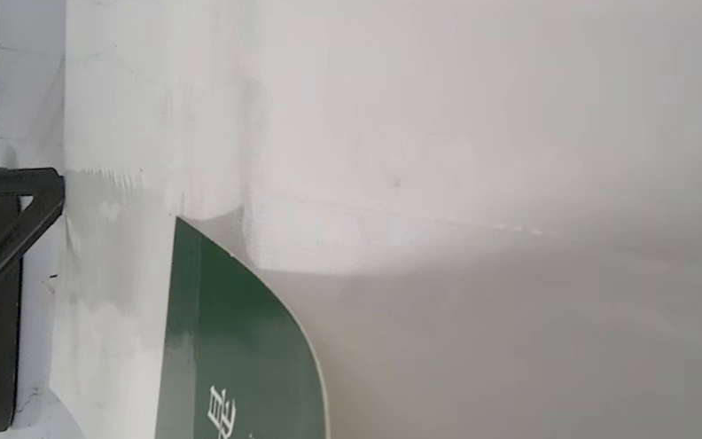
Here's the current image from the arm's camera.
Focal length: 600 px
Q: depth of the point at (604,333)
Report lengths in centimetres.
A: 9.2cm.
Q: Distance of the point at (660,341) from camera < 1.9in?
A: No.
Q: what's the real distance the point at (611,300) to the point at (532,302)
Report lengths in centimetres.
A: 1.3cm.
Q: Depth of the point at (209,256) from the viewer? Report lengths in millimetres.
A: 174mm.
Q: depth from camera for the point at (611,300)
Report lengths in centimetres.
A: 9.2cm.
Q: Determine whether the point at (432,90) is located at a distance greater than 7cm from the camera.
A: Yes.
